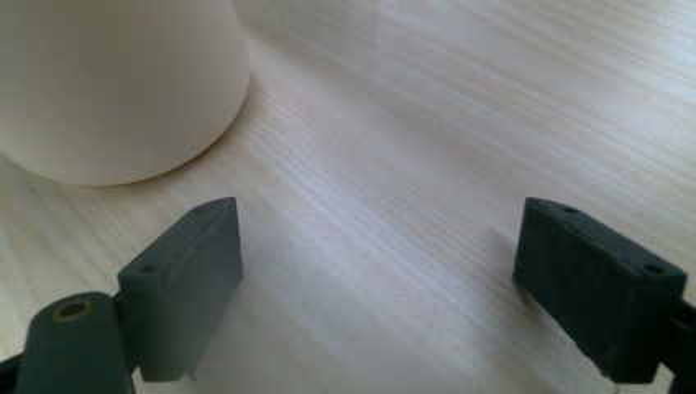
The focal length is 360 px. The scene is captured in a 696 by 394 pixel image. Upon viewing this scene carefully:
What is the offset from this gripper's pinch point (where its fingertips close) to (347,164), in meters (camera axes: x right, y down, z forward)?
(-0.009, -0.017, 0.009)

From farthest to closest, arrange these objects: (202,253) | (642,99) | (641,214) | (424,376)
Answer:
(642,99), (641,214), (424,376), (202,253)

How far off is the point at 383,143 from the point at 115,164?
0.084 m

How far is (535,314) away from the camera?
3.84 inches

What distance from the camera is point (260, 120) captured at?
0.428 feet

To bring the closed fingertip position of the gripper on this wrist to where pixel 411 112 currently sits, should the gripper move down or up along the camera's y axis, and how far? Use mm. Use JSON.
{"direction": "up", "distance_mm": 38}

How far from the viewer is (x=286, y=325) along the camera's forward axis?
0.316 ft

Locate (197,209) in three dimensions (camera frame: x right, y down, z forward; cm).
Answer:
(-3.4, 0.3, 8.2)

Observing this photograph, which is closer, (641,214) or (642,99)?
(641,214)

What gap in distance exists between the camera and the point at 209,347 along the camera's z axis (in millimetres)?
94

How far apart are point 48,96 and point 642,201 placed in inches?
6.67

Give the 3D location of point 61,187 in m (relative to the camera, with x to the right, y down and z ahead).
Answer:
(-0.095, -0.003, 0.117)

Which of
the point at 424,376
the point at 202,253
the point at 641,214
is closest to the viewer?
the point at 202,253

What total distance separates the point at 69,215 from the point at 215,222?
70mm

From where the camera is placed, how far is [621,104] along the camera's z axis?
0.440 feet

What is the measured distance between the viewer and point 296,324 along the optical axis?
97mm

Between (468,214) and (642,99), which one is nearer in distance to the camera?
(468,214)

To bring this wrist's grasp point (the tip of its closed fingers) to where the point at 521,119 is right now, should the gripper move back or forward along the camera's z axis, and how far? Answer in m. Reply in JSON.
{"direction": "forward", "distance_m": 0.018}

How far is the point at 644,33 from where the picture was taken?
153 mm

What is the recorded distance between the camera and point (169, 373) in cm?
6.4

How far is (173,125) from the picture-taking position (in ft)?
0.343

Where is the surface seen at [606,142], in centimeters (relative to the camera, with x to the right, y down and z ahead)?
(9.2, -1.9, 12.5)

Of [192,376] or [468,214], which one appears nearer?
[192,376]

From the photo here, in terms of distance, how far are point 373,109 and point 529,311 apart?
0.084m

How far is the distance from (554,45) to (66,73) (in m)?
0.170

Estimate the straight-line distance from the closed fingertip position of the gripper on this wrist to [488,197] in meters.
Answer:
0.037

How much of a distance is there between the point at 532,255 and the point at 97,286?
117 millimetres
